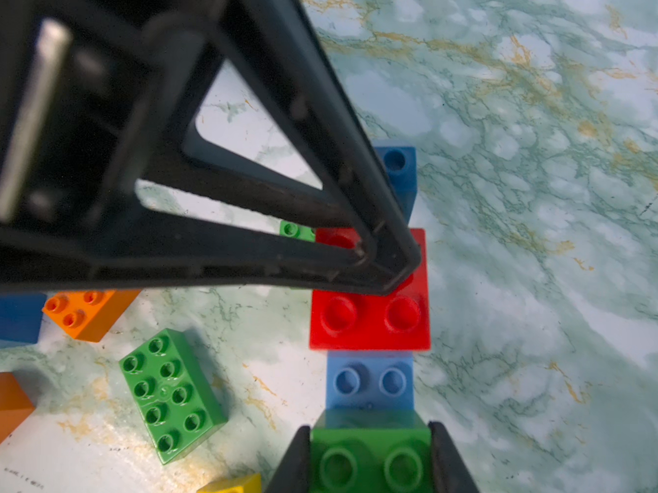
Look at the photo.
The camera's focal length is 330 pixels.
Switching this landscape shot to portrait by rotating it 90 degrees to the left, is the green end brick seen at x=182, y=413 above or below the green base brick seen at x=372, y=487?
Below.
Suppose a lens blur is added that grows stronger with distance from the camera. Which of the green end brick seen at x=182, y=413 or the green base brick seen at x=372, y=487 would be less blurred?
The green base brick.
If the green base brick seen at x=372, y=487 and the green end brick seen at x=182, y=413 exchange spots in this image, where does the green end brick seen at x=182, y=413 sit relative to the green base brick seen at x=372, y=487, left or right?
Right.
